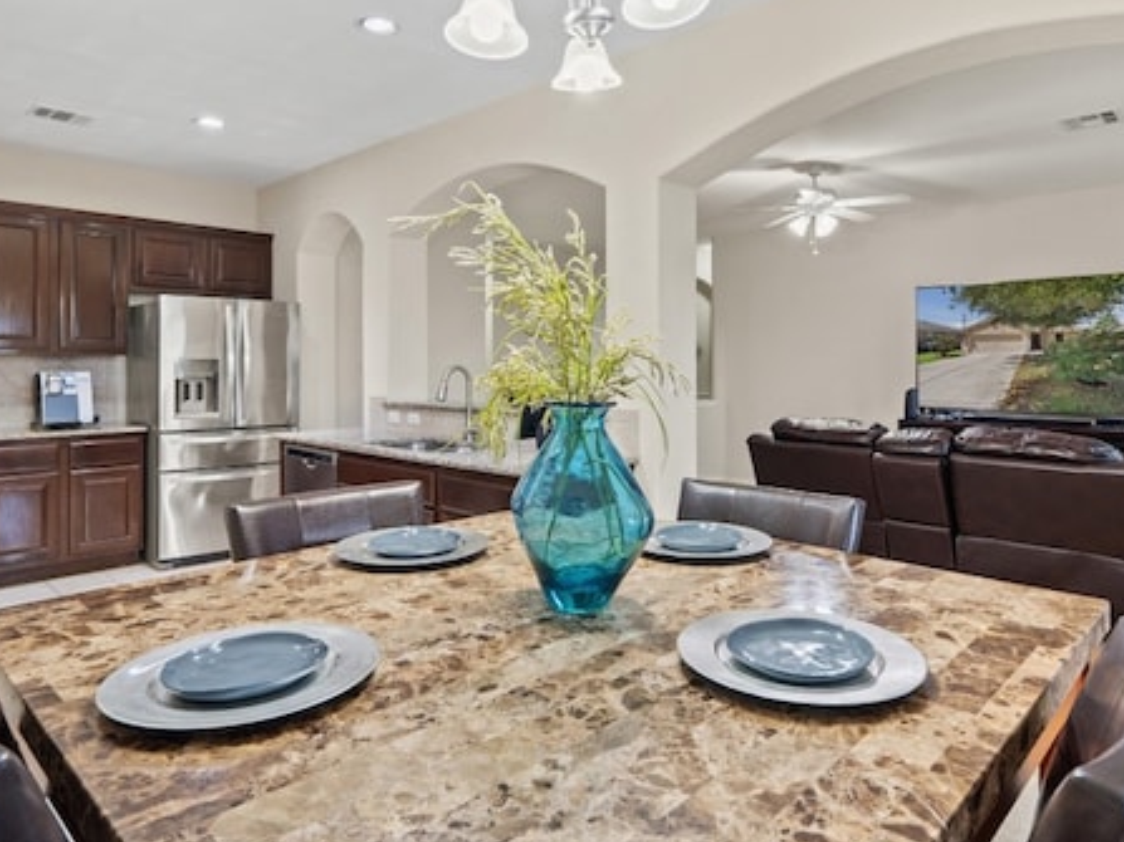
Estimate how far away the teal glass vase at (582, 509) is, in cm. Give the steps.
Edges: (549, 404), (621, 583)
Real span ≈ 32.6 cm
Span in the image = √((621 − 549)² + (583 − 404)²) = 193 px
Focal length ≈ 760 px
Depth = focal length × real span ÷ span in the image = 760 × 32.6 ÷ 193 = 128.4 cm
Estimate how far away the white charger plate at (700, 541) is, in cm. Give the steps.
Edges: (647, 540), (772, 545)
Real span ≈ 27.5 cm
Span in the image = √((772 − 647)² + (545 − 540)²) = 125 px
Depth = focal length × real span ÷ span in the image = 760 × 27.5 ÷ 125 = 167.2 cm
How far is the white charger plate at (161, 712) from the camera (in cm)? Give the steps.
Edges: (93, 702), (381, 653)
Real span ≈ 35.5 cm
Span in the image = √((381 − 93)² + (702 − 653)²) = 292 px
Depth = focal length × real span ÷ span in the image = 760 × 35.5 ÷ 292 = 92.4 cm
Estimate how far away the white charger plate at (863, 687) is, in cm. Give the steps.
Edges: (676, 647), (929, 673)
Real span ≈ 34.1 cm
Span in the image = √((929 − 676)² + (673 − 647)²) = 254 px
Depth = focal length × real span ÷ span in the image = 760 × 34.1 ÷ 254 = 102.0 cm
